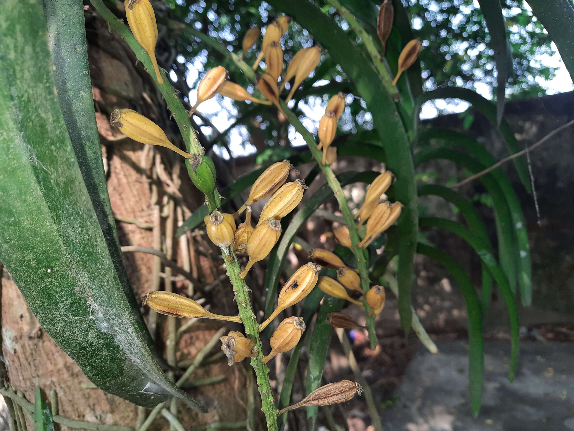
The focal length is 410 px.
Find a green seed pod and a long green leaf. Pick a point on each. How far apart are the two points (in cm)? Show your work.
Green seed pod: at (201, 172), depth ≈ 16.1 cm
Long green leaf: at (510, 201), depth ≈ 40.2 cm
Difference across the image ≈ 25.3 cm
Depth difference = 40.2 − 16.1 = 24.1 cm
Distance = √(difference across the image² + depth difference²) = √(25.3² + 24.1²) = 34.9 cm
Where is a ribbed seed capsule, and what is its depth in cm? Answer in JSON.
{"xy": [180, 306], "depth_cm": 18.0}
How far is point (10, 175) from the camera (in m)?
0.14
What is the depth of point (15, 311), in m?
0.25
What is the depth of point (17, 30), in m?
0.15
